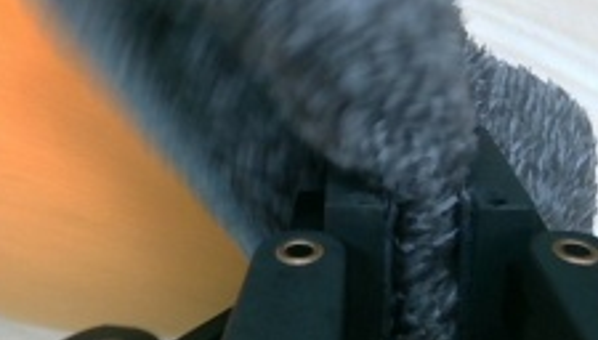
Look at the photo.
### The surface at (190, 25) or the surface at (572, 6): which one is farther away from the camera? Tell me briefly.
The surface at (572, 6) is the more distant one.

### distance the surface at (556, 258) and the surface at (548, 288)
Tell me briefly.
Straight line: 6 mm.

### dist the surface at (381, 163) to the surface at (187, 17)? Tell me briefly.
Approximately 35 mm.

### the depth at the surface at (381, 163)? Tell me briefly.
I'd estimate 79 mm.

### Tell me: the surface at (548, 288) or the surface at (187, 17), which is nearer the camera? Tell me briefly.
The closer one is the surface at (548, 288).

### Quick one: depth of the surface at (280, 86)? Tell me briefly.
Maybe 81 mm.

